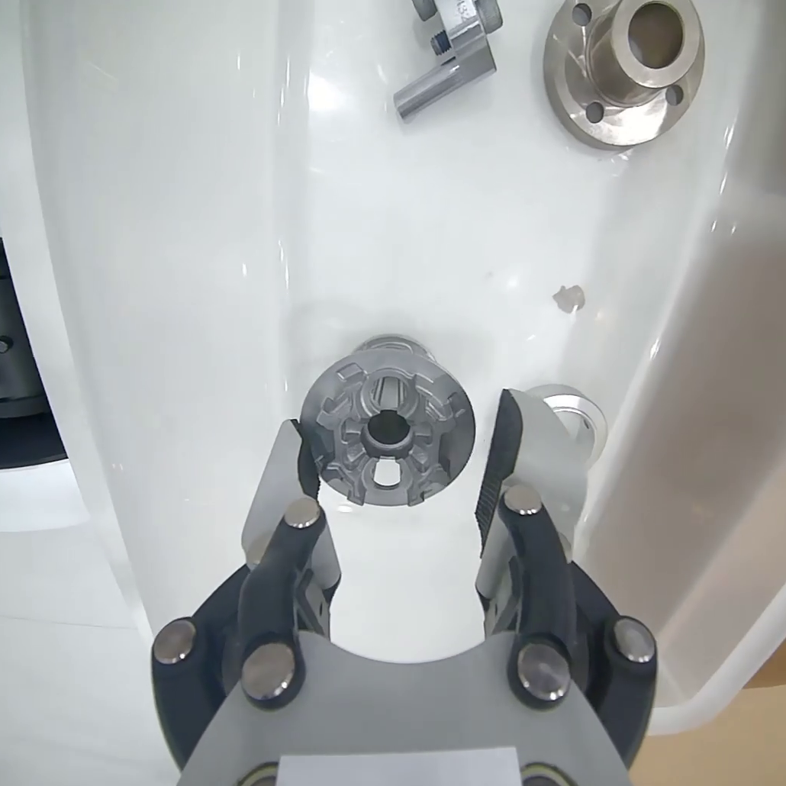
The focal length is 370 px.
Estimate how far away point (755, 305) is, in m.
0.122
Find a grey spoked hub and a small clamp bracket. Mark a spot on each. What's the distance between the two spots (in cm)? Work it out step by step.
Grey spoked hub: pixel (389, 442), depth ≈ 11.6 cm
Small clamp bracket: pixel (446, 76), depth ≈ 11.6 cm
Offset across the image ≈ 12.3 cm
Depth offset = 11.6 - 11.6 = 0.0 cm
Total distance = √(offset across the image² + depth offset²) = √(12.3² + 0.0²) = 12.3 cm
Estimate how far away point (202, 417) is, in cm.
17.2
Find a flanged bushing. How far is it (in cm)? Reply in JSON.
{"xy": [626, 69], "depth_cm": 11.2}
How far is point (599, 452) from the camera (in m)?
0.189
